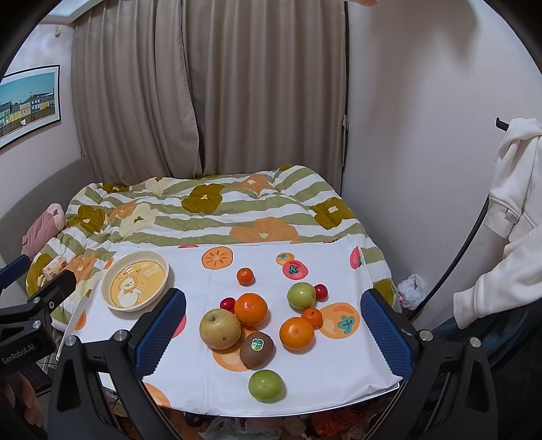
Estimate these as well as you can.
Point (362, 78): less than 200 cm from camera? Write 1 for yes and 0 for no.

1

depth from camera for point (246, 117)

1.268 m or so.

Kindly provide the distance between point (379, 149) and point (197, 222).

Around 1.021 m, point to point.

